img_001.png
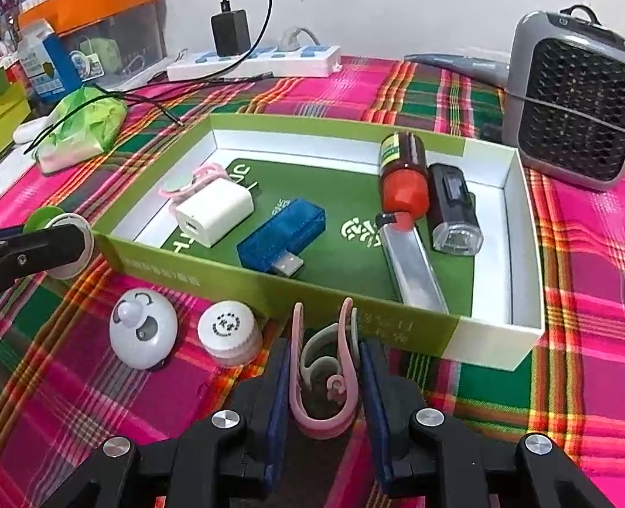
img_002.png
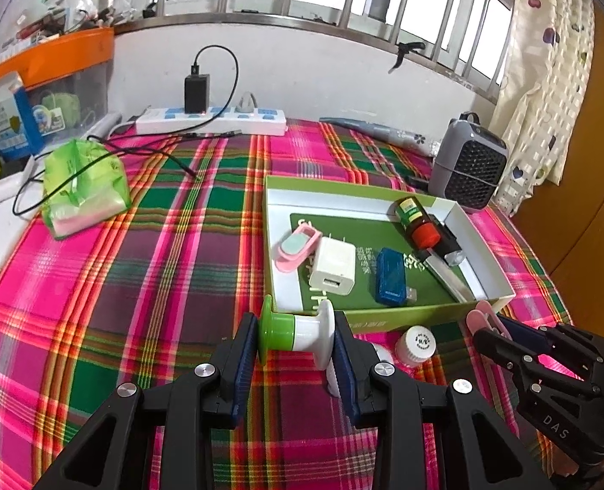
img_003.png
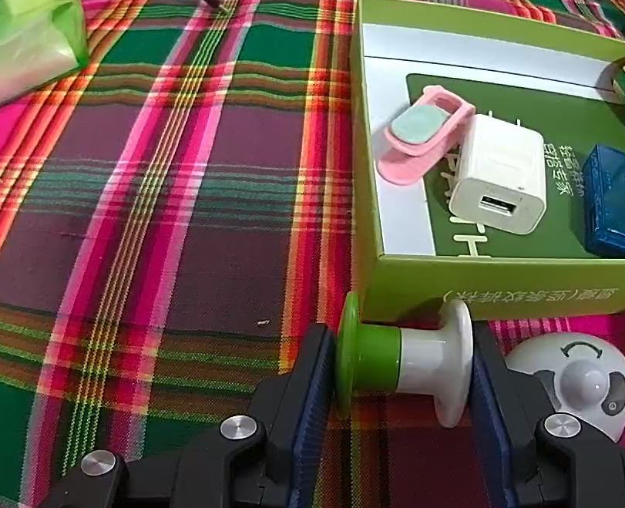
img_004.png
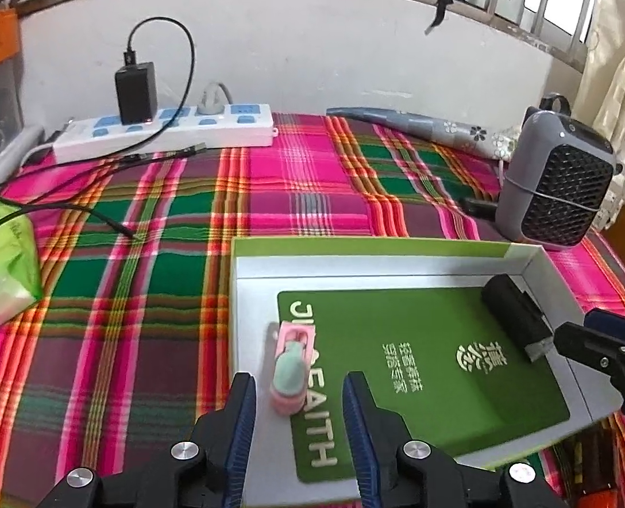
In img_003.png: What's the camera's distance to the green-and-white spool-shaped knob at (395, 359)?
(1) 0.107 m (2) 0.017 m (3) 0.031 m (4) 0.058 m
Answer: (1)
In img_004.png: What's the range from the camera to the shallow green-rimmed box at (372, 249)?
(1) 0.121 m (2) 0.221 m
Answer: (2)
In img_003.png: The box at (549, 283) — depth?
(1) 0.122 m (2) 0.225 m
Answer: (1)
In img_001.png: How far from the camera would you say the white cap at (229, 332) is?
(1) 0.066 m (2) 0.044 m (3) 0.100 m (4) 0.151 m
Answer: (4)
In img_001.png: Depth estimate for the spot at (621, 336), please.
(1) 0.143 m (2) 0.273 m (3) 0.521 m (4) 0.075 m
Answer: (1)
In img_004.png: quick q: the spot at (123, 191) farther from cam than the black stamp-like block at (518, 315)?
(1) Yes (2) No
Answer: (1)
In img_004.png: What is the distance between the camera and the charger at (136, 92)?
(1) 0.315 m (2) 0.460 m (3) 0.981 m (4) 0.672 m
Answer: (1)
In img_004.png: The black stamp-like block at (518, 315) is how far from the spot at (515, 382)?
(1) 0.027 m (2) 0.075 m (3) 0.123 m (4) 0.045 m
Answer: (4)
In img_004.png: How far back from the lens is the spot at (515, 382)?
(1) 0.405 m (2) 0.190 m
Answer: (2)
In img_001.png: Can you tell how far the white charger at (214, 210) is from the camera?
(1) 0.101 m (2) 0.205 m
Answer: (2)
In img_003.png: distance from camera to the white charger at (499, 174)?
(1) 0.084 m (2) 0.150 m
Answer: (2)
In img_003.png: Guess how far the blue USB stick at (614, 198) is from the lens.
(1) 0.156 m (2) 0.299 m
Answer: (1)
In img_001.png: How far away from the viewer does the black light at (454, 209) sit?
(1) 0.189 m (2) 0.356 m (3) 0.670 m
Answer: (1)
